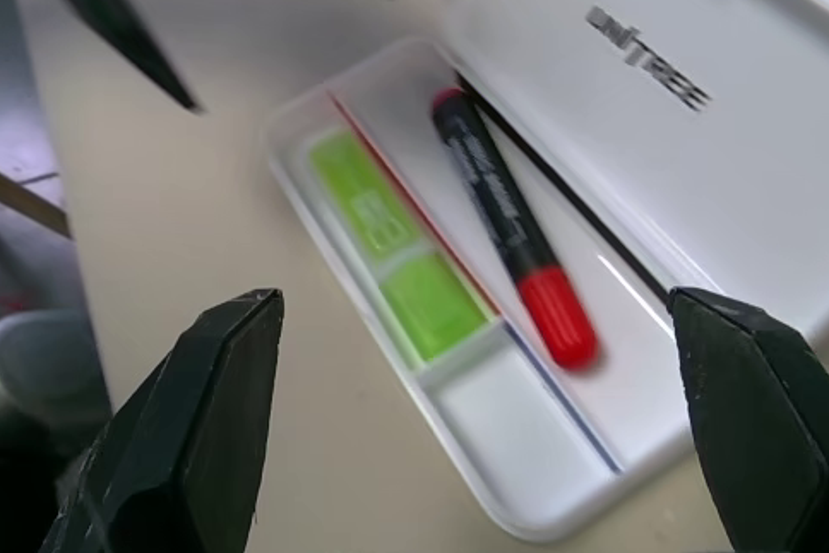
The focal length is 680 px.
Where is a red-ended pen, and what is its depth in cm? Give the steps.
Location: (548, 297)
Opposite edges: (492, 240), (534, 218)
Apparent size = √((534 − 492)² + (240 − 218)²) = 47 px
True size ≈ 1.6 cm
Distance = focal length × true size / apparent size = 680 × 1.6 / 47 = 23.1 cm
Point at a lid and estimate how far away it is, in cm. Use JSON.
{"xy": [763, 139], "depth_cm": 18.7}
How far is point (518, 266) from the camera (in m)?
0.226
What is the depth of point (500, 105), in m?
0.259
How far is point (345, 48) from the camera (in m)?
0.310
